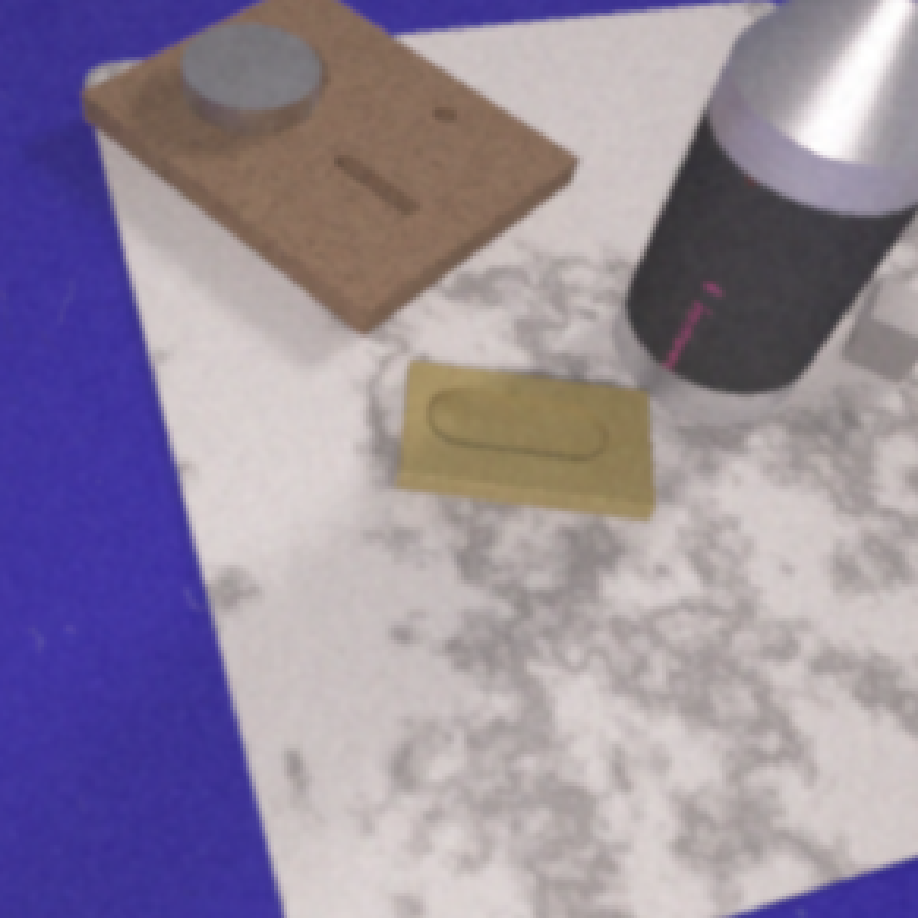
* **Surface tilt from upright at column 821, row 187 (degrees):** 0°
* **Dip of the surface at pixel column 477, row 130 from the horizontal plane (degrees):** 0°
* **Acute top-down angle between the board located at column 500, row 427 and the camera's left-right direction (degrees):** 2°
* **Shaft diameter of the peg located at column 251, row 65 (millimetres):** 52 mm
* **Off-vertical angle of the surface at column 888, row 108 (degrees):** 33°
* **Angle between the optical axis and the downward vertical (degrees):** 36°
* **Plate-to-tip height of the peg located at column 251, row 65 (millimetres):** 11 mm
